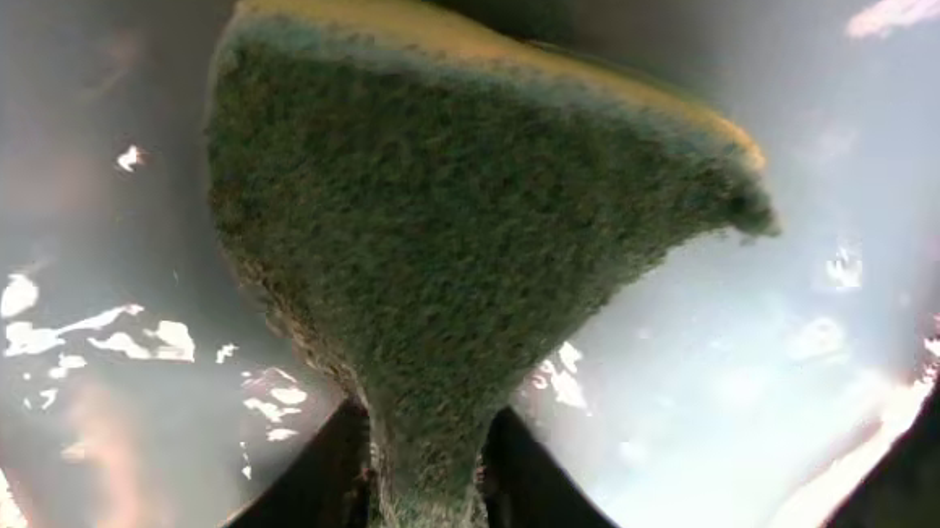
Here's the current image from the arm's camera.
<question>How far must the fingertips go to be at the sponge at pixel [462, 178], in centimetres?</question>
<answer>5.0 centimetres</answer>
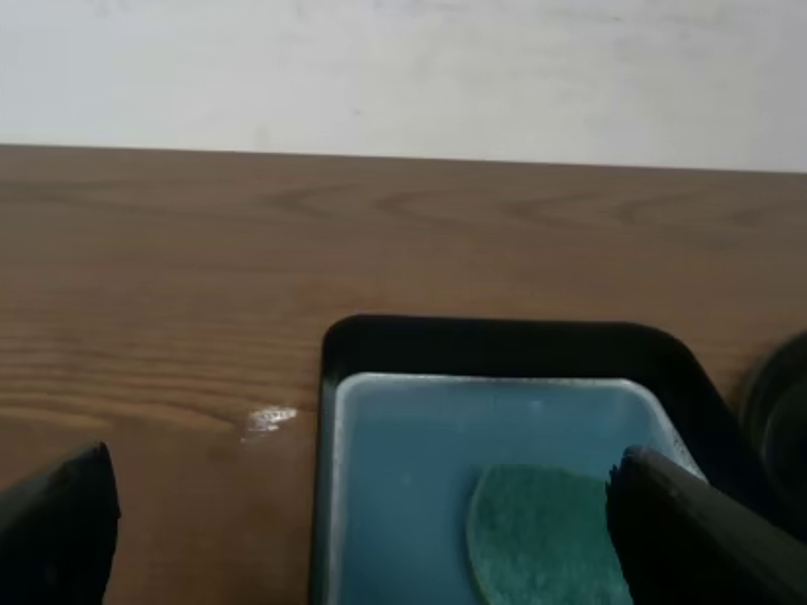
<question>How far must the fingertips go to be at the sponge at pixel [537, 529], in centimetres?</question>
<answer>17.9 centimetres</answer>
